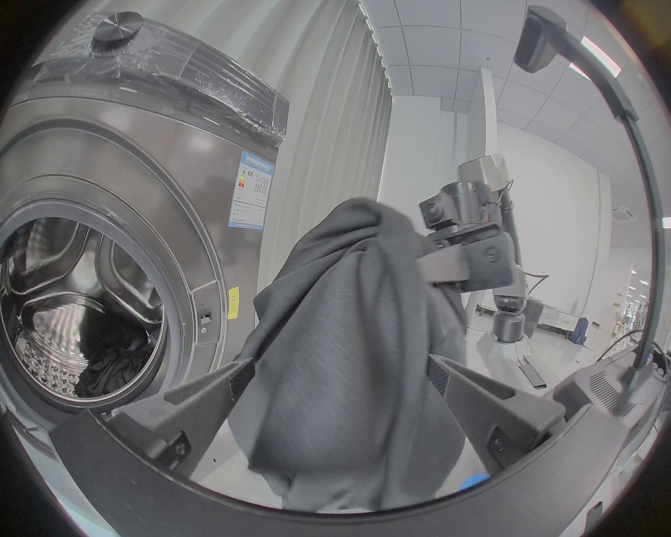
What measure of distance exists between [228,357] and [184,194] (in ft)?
0.882

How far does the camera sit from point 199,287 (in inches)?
8.44

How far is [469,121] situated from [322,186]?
2.513 m

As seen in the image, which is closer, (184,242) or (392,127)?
(184,242)

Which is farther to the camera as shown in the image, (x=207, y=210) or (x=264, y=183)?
(x=264, y=183)

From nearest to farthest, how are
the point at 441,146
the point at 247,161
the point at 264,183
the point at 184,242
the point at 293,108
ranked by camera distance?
the point at 184,242
the point at 247,161
the point at 264,183
the point at 293,108
the point at 441,146

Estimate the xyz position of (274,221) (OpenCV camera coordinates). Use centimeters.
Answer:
(-29.9, -22.8, 85.7)

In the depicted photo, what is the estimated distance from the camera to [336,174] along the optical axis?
4.035 ft

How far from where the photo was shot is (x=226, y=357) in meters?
0.269

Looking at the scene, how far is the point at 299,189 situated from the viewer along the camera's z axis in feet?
3.103

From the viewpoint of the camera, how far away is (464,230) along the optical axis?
0.124 meters

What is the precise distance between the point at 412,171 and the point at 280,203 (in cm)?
205.4

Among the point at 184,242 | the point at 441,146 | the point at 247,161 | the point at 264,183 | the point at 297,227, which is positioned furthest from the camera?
the point at 441,146

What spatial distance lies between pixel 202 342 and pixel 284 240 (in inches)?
30.68

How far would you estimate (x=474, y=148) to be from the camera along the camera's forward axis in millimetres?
1763

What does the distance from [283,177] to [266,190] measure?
64.9cm

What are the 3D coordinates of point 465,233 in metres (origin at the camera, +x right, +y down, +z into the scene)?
(0.105, -0.028, 0.125)

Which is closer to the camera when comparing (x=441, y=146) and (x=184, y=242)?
(x=184, y=242)

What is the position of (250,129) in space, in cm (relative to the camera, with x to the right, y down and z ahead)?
(-11.7, -19.1, 19.8)

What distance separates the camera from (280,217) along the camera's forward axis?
882 millimetres

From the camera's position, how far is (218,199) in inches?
7.95

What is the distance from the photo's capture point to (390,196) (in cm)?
227.9

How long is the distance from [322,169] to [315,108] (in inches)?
14.57
